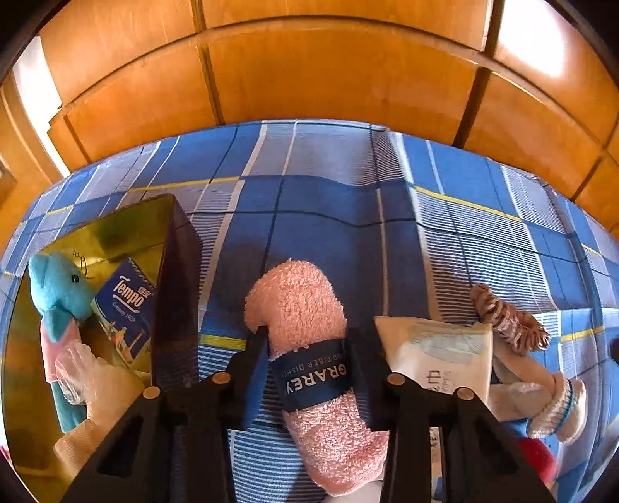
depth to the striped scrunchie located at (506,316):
11.5 centimetres.
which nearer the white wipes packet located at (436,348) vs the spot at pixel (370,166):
The white wipes packet located at (436,348).
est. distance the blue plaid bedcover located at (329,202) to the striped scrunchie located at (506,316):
16.8 centimetres.
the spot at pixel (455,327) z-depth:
11.8 centimetres.
